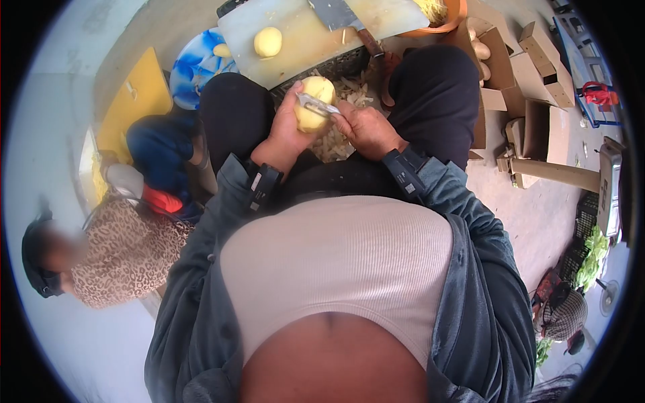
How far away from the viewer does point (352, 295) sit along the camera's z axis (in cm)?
14.3

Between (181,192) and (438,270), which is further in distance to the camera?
(181,192)

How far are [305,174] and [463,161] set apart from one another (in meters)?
0.28

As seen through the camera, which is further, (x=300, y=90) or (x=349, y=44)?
(x=349, y=44)

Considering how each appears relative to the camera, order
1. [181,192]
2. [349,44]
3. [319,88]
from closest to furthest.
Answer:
[319,88] → [349,44] → [181,192]

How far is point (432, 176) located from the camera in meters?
0.27

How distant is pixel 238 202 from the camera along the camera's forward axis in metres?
0.29

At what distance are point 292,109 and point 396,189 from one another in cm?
20.3

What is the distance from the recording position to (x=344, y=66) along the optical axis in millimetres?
578

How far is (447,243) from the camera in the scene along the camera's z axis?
15.8 centimetres

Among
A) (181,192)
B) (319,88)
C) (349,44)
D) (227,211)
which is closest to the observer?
(227,211)

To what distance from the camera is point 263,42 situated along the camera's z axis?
15.43 inches

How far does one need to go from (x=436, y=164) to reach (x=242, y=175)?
0.29 m

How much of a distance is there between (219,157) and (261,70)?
0.29m

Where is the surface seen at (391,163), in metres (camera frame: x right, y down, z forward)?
(0.093, -0.041, 0.253)

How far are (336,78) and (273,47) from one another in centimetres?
29.6

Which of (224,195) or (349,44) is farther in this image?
(349,44)

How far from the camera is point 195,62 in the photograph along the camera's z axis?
681 mm

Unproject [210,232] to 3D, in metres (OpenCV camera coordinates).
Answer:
(-0.158, 0.053, 0.268)

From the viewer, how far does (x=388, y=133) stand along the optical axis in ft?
0.95

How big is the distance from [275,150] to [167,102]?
52.1cm

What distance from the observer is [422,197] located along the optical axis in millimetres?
271

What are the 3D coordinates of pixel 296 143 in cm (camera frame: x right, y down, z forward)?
(-3.6, -8.4, 32.5)
